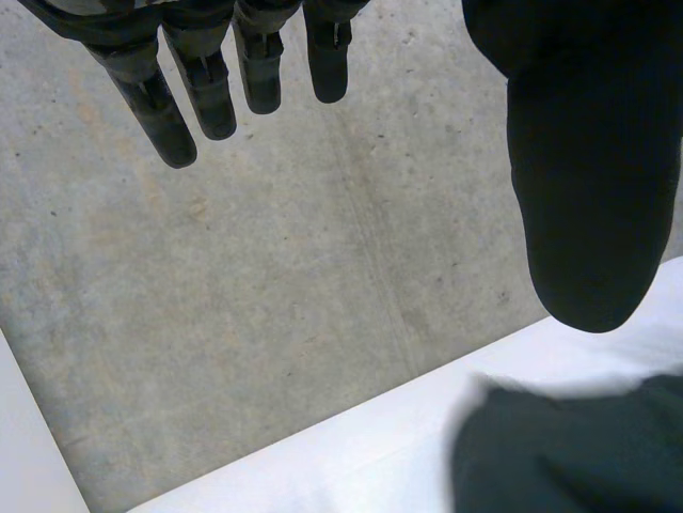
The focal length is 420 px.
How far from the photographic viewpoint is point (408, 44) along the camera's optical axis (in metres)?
0.716

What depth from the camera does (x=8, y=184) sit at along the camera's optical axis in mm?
596

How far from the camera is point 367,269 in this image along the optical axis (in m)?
0.728

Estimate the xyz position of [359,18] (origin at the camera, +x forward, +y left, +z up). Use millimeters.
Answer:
(694, -28, 402)

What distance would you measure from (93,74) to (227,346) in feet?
1.499

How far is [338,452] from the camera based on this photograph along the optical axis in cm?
62.7

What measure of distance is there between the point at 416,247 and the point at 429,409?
0.273 meters

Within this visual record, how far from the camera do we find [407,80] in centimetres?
72.0

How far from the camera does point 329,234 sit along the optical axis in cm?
70.9

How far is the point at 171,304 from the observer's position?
2.161 feet

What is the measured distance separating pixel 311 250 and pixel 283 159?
0.155m

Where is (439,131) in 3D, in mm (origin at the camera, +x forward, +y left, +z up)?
(740, -171, 227)

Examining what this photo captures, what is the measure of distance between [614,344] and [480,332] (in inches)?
8.47

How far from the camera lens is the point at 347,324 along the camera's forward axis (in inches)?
28.62

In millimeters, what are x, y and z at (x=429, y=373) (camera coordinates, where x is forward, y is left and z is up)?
(756, -157, -205)

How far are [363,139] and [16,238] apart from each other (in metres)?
0.549

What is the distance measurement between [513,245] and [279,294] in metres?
0.448

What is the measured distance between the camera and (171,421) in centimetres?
67.2
